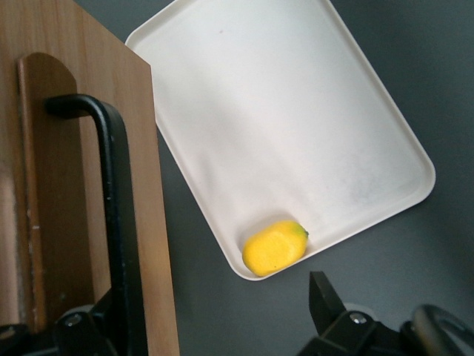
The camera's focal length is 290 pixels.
The overall length of the small yellow fruit works out to 8.1 centimetres.
From the viewpoint of this photo, the small yellow fruit is 32.2 centimetres away.
A grasp on the small yellow fruit requires a jaw opening of about 4.9 centimetres.
